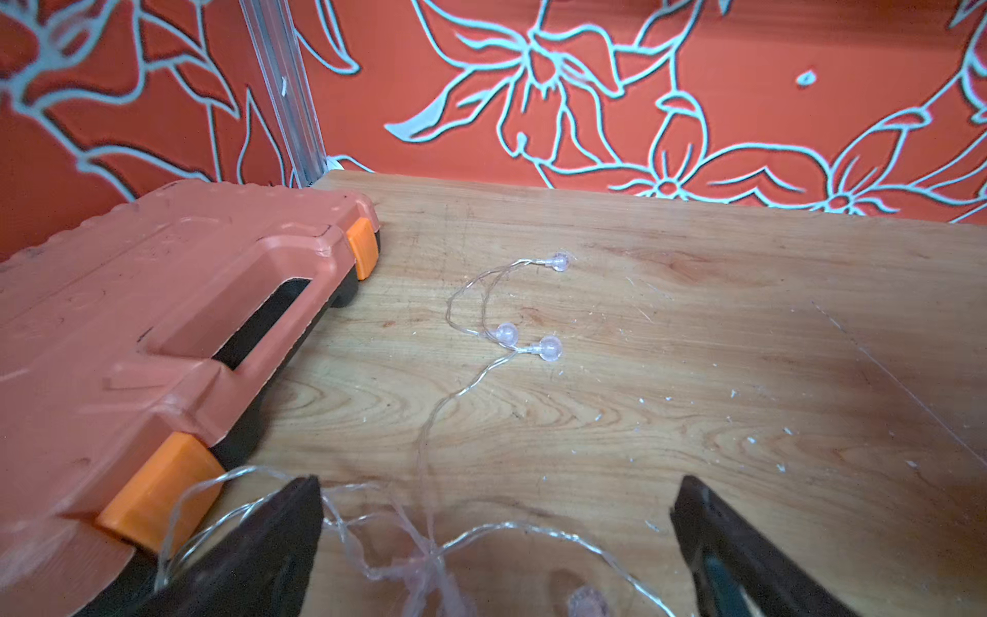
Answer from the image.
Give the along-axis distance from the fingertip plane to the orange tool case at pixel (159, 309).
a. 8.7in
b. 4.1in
b
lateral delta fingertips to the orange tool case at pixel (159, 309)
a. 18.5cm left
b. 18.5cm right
a
